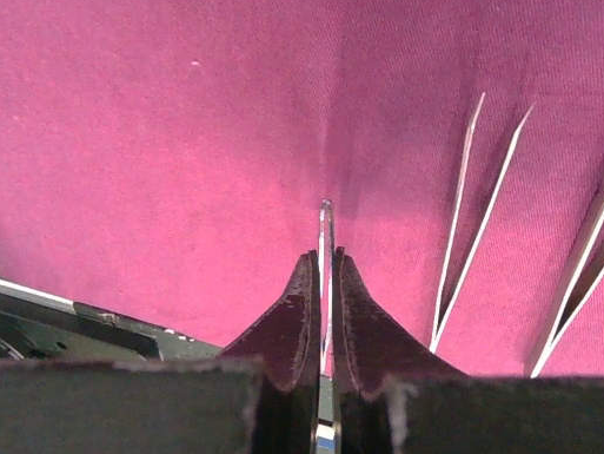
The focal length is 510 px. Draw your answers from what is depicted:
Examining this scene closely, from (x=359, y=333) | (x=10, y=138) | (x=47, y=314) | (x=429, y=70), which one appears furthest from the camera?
(x=47, y=314)

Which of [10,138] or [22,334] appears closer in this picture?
[10,138]

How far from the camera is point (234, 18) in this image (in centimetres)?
12.9

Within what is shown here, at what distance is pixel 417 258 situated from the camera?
0.164 meters

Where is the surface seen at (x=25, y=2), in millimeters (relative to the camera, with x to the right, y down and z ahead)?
(-78, -64, 146)

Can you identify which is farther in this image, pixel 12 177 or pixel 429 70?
pixel 12 177

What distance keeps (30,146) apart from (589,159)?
0.595ft

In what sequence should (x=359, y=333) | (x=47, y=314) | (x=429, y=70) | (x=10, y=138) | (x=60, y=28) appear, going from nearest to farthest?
(x=359, y=333) → (x=429, y=70) → (x=60, y=28) → (x=10, y=138) → (x=47, y=314)

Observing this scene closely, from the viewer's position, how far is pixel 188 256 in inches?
7.86

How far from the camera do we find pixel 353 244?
16.8cm

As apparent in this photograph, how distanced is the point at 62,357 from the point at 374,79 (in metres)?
0.231

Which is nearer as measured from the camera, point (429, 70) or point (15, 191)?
point (429, 70)

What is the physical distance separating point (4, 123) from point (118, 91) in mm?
54

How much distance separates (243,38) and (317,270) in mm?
63

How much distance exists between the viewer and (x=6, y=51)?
160 millimetres

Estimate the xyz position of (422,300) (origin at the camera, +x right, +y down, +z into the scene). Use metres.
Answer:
(0.042, 0.025, 0.176)

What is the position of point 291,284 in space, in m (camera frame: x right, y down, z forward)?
(-0.002, 0.013, 0.120)

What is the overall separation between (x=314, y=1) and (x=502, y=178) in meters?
0.066

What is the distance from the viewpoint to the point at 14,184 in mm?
203

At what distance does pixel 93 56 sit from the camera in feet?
0.494

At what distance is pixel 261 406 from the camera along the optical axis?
1.46 inches

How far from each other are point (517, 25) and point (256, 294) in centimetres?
13.5

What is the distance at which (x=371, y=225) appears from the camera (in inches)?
6.32
